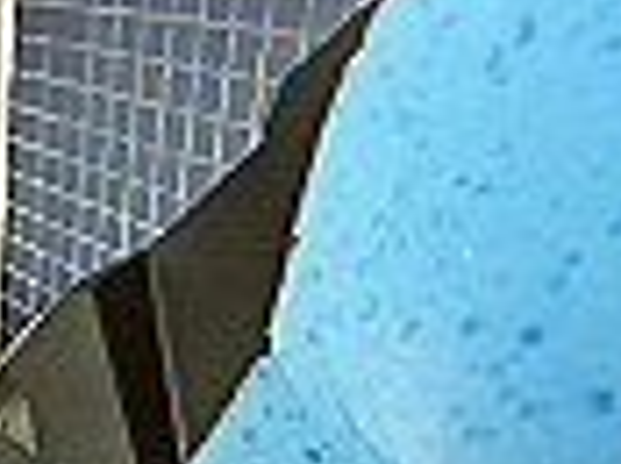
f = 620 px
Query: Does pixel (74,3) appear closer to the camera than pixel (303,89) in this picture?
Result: nope
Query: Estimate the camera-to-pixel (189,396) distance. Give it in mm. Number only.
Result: 408
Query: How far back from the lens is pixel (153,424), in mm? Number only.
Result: 416
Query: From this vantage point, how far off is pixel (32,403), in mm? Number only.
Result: 488
